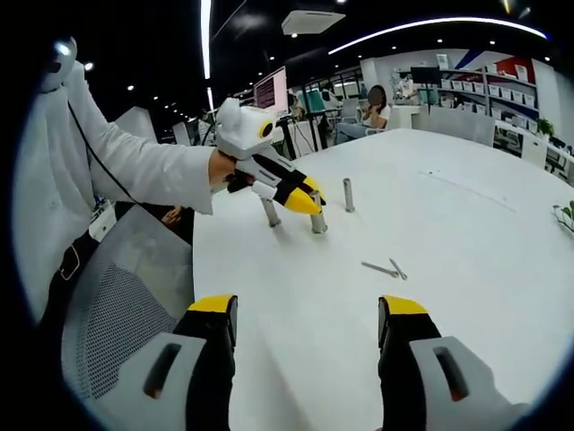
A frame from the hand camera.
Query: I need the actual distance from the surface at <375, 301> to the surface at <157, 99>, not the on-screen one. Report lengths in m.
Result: 6.078 metres
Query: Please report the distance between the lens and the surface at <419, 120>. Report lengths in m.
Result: 3.023 metres
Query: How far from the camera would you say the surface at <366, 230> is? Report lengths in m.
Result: 0.295 metres
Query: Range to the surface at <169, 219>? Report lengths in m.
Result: 0.913 metres
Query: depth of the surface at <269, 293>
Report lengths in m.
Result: 0.235 metres
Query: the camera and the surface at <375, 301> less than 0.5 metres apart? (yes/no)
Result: Yes
